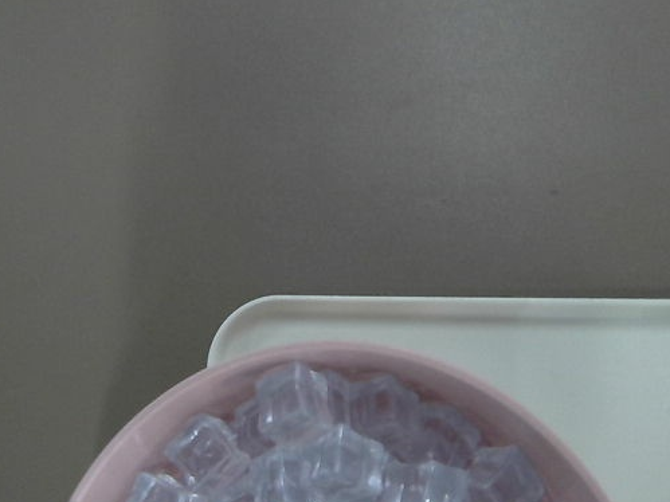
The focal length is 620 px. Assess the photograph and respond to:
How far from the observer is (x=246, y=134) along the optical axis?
34.1cm

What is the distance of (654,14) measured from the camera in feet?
1.11

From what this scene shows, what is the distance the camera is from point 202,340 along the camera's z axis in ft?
1.04

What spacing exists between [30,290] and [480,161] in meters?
0.25

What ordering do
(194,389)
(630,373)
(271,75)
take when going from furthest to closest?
(271,75)
(630,373)
(194,389)

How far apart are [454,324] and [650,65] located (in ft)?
0.56

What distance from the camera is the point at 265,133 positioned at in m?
0.34

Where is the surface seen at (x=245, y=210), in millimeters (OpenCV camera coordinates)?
(-48, -22, 332)

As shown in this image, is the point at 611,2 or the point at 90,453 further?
the point at 611,2

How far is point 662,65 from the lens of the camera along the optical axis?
1.087 ft

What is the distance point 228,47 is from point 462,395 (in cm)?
23.6

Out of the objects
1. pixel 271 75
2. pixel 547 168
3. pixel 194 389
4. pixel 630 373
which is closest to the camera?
pixel 194 389

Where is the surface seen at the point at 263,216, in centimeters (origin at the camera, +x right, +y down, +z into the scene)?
(-3.8, -1.8, 33.0)

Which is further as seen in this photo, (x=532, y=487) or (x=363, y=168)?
(x=363, y=168)

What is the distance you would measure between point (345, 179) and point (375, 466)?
0.16 meters

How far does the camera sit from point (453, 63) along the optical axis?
0.34m

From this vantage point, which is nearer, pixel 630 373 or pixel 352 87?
pixel 630 373

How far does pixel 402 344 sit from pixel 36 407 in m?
0.19

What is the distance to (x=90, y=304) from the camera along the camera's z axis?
0.33 meters

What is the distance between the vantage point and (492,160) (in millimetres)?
327

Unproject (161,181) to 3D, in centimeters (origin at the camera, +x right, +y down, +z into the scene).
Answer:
(-9.5, -3.8, 33.9)

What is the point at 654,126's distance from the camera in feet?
1.06

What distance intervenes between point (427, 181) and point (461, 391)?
0.14 metres
